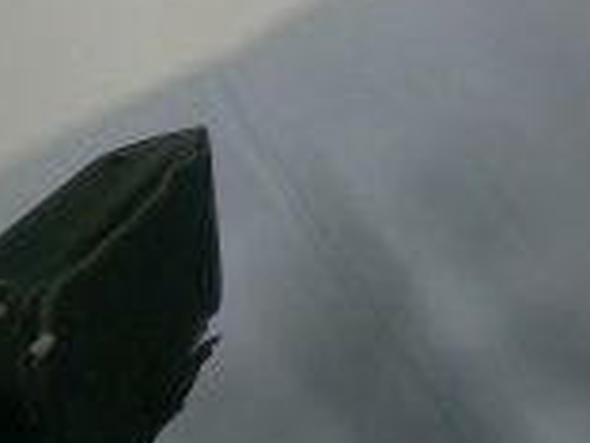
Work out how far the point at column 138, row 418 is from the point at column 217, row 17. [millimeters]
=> 176
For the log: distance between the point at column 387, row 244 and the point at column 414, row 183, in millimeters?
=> 14
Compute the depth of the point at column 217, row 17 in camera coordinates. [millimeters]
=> 241
